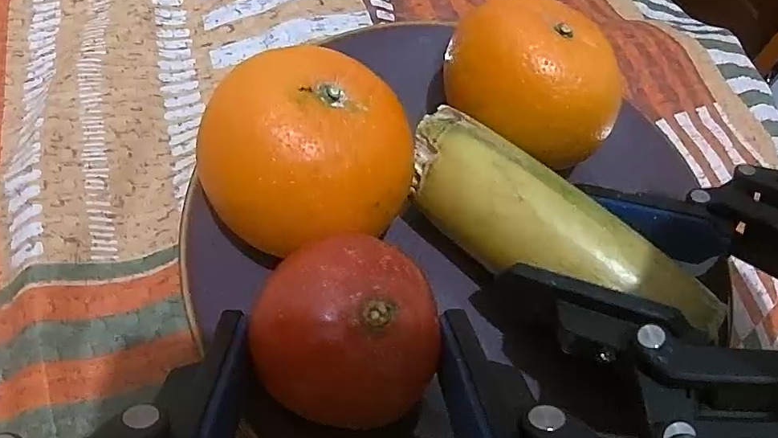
### Would you mind estimating how wide the red tomato-like fruit seen at x=346, y=330 is? I need it in centimeters. Tell me briefly.
Roughly 4.2 centimeters.

### Work out which of the red tomato-like fruit seen at x=346, y=330 and the dark round plate seen at x=650, y=169 is closer to the camera. Answer in a sentence.
It looks like the red tomato-like fruit is nearer.

